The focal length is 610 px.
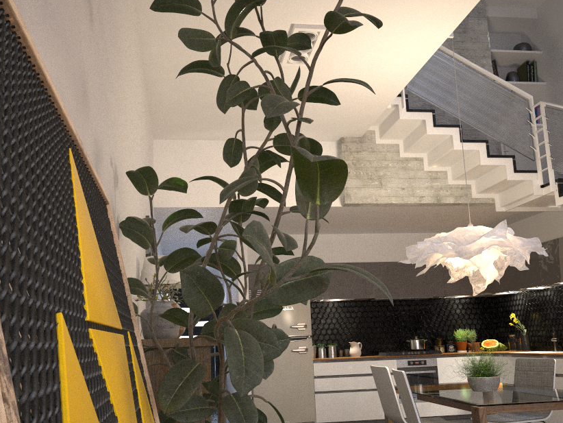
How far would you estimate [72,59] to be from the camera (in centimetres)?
168

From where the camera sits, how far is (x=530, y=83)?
8.18 meters

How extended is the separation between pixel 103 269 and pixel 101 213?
1.20ft

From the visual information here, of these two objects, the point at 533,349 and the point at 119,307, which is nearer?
the point at 119,307

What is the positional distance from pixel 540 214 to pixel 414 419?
5198 mm

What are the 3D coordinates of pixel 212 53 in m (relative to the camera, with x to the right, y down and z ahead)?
(-0.26, -0.60, 2.31)

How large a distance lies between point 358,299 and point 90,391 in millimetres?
8518

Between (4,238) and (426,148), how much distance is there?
711cm

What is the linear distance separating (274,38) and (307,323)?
245 inches

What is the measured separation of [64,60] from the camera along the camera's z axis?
61.8 inches

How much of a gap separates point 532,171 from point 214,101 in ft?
11.6

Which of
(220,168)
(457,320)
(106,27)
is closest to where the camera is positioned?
(106,27)

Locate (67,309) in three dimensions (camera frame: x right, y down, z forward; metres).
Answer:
(-0.26, 0.12, 0.72)

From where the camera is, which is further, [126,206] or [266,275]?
[126,206]

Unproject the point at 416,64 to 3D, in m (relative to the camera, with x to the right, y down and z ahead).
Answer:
(1.21, -1.32, 5.53)

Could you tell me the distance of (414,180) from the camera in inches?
292

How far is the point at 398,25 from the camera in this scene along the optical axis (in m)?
4.83

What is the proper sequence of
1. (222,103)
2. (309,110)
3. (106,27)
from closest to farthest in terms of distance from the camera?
(222,103), (106,27), (309,110)

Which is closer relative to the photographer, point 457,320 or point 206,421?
point 206,421

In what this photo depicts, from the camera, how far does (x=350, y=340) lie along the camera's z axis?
894 cm

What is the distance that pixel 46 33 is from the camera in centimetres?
135

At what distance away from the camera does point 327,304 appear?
9.00 metres

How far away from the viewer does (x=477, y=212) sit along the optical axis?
8.06 meters
